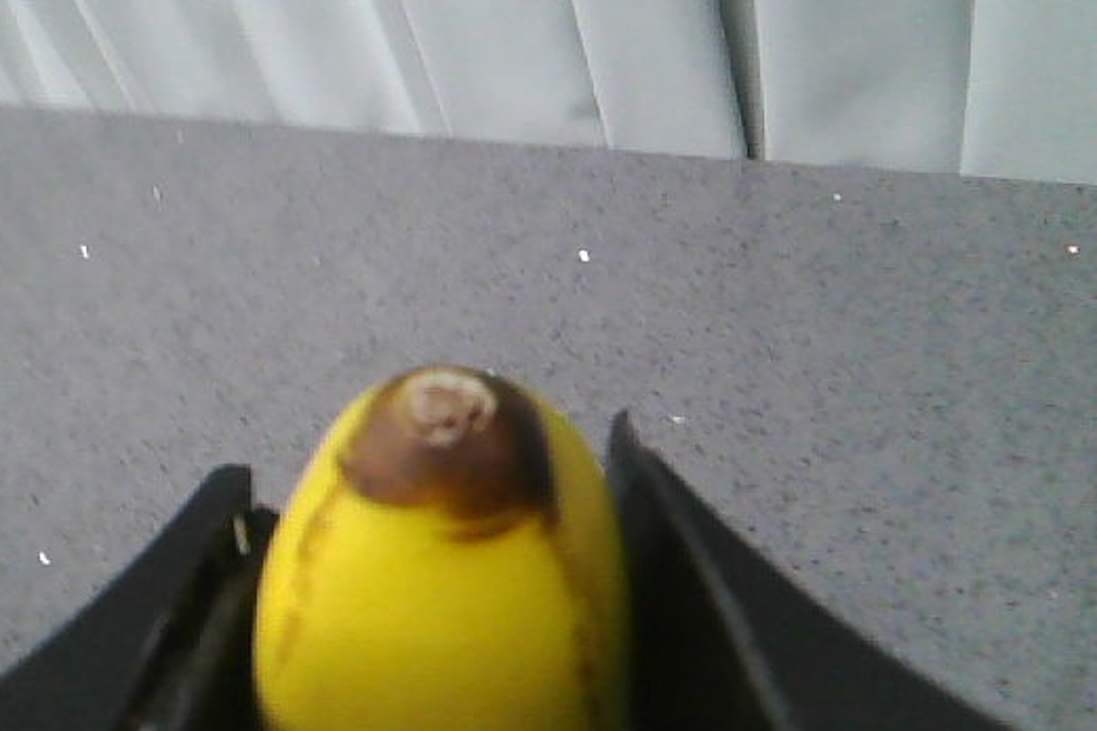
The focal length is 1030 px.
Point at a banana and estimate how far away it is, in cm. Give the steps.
Position in the image: (445, 603)
Edges: (262, 575), (624, 575)
Apparent size = 624 − 262 = 362 px
Physical size ≈ 3.0 cm
Distance = focal length × physical size / apparent size = 1030 × 3.0 / 362 = 8.5 cm
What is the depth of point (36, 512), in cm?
51.9
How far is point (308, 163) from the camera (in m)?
0.72
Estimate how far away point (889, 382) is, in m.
0.44
